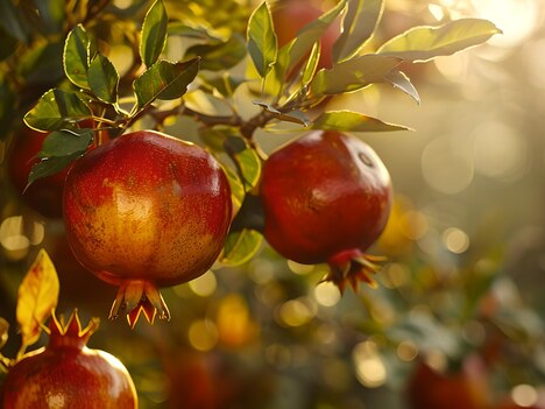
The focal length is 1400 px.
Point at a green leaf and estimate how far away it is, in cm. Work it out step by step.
Pixel: (438, 40)
Edge pixels: (377, 53), (497, 28)
Span in pixels = √((497 − 377)² + (53 − 28)²) = 123 px
Actual span ≈ 6.5 cm
Depth = focal length × actual span ÷ span in pixels = 1400 × 6.5 ÷ 123 = 74.0 cm
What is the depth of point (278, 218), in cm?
77.9
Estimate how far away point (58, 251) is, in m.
1.05
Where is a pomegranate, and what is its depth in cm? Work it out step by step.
Pixel: (147, 217)
Edge pixels: (131, 324), (161, 133)
Span in pixels = √((161 − 131)² + (324 − 133)²) = 193 px
Actual span ≈ 9.7 cm
Depth = focal length × actual span ÷ span in pixels = 1400 × 9.7 ÷ 193 = 70.4 cm
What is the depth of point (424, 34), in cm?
74.6
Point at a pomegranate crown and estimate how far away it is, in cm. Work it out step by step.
Pixel: (72, 326)
Edge pixels: (51, 325), (96, 329)
Span in pixels = √((96 − 51)² + (329 − 325)²) = 45 px
Actual span ≈ 2.4 cm
Depth = focal length × actual span ÷ span in pixels = 1400 × 2.4 ÷ 45 = 74.7 cm
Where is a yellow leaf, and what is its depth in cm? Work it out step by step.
Pixel: (36, 298)
Edge pixels: (23, 351), (47, 253)
Span in pixels = √((47 − 23)² + (351 − 253)²) = 101 px
Actual span ≈ 5.8 cm
Depth = focal length × actual span ÷ span in pixels = 1400 × 5.8 ÷ 101 = 80.4 cm
